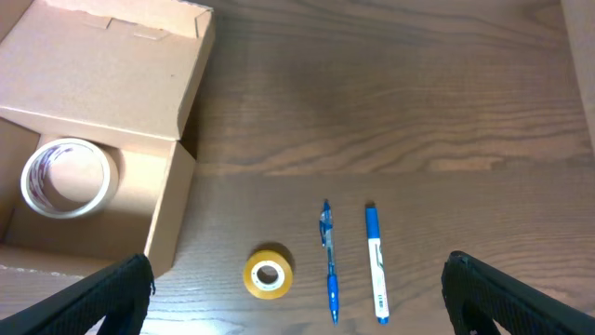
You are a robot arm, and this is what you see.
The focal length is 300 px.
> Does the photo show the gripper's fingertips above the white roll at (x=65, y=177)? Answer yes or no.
No.
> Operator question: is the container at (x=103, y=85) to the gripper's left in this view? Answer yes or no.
yes
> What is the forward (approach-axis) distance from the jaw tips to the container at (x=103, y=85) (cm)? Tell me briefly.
Roughly 22.6cm ahead of the tips.
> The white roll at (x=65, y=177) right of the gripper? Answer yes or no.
no
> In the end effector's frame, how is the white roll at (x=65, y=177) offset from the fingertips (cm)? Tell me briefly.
Shift 27.3cm left, 8.8cm down and 24.2cm forward.
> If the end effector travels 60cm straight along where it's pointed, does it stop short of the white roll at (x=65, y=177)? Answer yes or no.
no
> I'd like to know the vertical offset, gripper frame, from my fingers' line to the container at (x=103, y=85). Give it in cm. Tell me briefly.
2.1cm up in the tool frame.
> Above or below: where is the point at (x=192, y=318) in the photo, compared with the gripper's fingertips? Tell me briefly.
The point at (x=192, y=318) appears below the gripper's fingertips in the photo.
